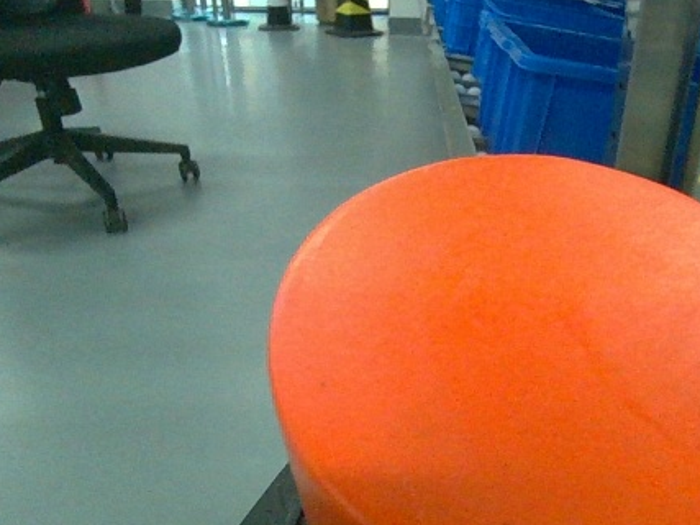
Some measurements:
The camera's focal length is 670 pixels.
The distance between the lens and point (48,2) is 72.6in.
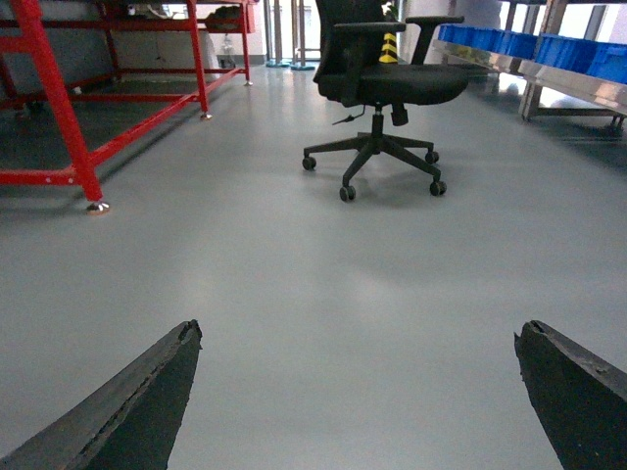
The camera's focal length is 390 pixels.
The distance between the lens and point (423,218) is 54.6in.
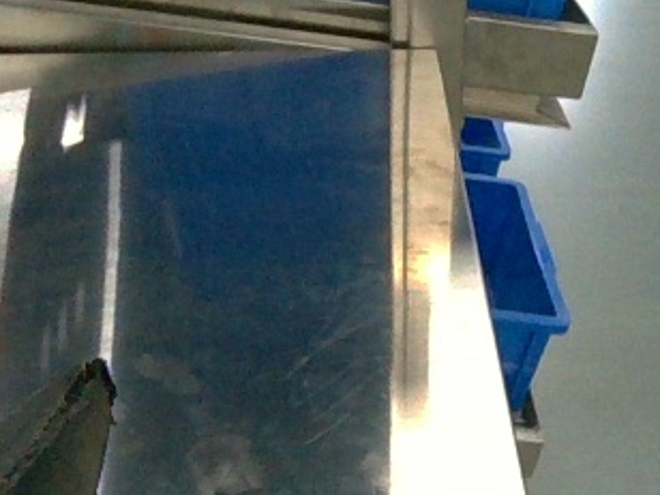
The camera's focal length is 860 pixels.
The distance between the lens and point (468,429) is 14.7in.
